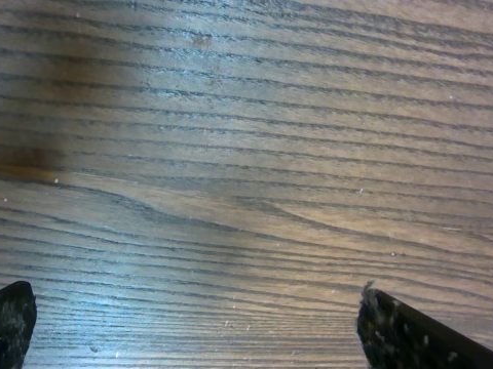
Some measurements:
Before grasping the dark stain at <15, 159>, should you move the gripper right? No
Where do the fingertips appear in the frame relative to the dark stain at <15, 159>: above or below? Below
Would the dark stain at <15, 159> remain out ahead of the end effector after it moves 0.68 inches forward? Yes
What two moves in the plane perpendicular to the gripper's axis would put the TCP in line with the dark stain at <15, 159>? 2.6 inches to the left and 1.1 inches up
